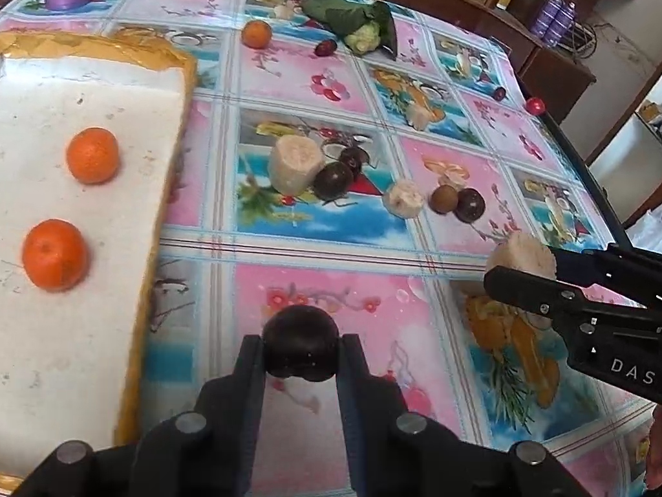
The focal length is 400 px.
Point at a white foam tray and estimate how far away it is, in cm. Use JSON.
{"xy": [1, 347], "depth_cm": 14.9}
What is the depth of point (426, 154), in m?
0.342
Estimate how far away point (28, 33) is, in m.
0.230
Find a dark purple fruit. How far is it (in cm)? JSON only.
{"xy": [302, 338], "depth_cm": 11.3}
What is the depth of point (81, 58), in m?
0.256
